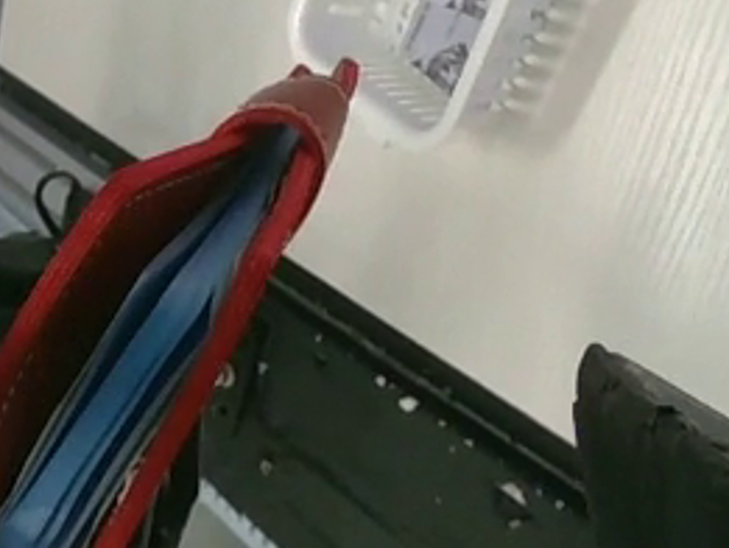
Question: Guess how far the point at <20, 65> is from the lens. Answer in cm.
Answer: Approximately 73.0 cm

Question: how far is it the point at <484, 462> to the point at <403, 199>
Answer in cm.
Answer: Approximately 11.7 cm

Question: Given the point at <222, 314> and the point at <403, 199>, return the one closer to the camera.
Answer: The point at <222, 314>

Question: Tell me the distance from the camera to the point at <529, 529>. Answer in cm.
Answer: Approximately 44.4 cm

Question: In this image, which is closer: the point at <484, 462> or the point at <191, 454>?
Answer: The point at <191, 454>

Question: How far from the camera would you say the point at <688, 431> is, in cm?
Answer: Approximately 11.3 cm

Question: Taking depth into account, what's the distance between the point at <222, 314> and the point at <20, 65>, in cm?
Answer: Approximately 62.8 cm

